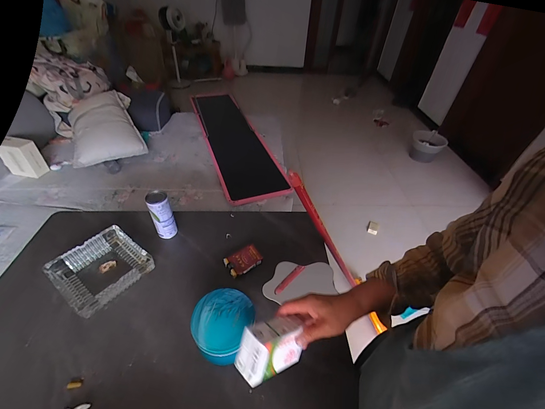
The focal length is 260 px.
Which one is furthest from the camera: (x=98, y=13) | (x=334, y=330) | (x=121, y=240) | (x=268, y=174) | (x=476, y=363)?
(x=98, y=13)

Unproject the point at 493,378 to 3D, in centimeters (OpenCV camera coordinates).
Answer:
(15.4, 12.1, 17.8)

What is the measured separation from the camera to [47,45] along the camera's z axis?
168.0 cm

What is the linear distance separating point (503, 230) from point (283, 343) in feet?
1.02

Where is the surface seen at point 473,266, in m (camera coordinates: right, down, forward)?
(0.210, 0.065, 0.267)

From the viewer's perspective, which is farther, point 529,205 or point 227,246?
point 227,246

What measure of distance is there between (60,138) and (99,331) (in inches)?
60.82

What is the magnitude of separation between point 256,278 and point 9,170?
57.46 inches

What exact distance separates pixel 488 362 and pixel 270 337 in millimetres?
253

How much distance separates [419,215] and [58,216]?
1954 mm

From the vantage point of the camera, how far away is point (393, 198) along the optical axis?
1.80 m

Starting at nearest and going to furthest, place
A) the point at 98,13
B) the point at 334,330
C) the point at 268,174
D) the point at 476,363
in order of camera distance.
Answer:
the point at 476,363 < the point at 334,330 < the point at 268,174 < the point at 98,13

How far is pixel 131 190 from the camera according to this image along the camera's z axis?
1.25 metres

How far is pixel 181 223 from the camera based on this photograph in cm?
73.3

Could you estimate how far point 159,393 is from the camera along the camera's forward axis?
1.486ft

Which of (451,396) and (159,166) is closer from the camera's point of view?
(451,396)

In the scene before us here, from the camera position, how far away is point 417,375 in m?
0.24

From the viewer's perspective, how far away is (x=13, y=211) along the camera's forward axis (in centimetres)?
110.1

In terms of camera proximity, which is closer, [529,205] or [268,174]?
[529,205]

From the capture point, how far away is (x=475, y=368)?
0.622 ft

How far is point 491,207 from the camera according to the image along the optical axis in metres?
0.24

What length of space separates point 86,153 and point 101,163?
0.274ft

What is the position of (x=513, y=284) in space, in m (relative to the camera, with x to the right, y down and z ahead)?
(0.182, 0.061, 0.193)
